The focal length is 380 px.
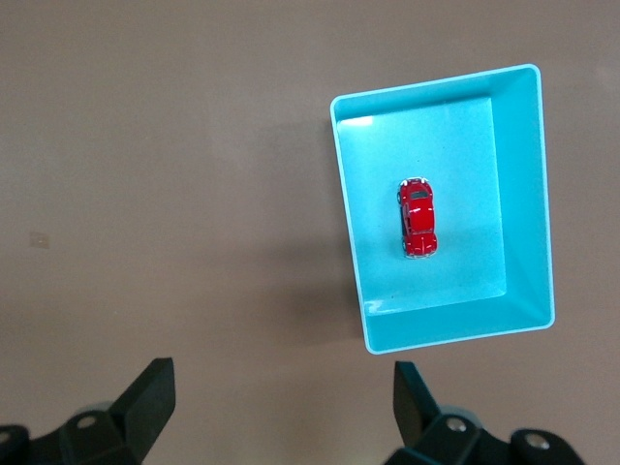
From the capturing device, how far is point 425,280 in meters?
0.561

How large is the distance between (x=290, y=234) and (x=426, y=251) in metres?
0.196

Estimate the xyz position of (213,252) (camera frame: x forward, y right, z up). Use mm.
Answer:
(556, -147, -27)

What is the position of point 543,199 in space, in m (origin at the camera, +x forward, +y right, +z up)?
(0.446, 0.277, 0.042)

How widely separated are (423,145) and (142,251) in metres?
0.438

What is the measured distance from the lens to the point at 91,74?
20.36 inches

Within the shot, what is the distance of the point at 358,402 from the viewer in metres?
0.594

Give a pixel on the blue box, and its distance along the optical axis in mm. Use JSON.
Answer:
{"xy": [528, 194], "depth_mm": 473}

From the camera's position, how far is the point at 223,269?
1.839 feet

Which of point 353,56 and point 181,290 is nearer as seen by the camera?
point 353,56

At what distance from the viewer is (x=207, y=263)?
0.559 m

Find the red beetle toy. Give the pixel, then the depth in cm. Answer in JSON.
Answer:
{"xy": [417, 219], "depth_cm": 51.2}

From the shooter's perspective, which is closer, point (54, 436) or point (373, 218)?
point (54, 436)

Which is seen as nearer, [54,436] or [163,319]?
[54,436]

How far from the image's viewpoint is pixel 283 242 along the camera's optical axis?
1.815ft

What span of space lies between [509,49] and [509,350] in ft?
1.440

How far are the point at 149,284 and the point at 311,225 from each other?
261 mm

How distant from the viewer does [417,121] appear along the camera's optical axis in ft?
1.720

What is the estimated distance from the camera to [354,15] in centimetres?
50.3
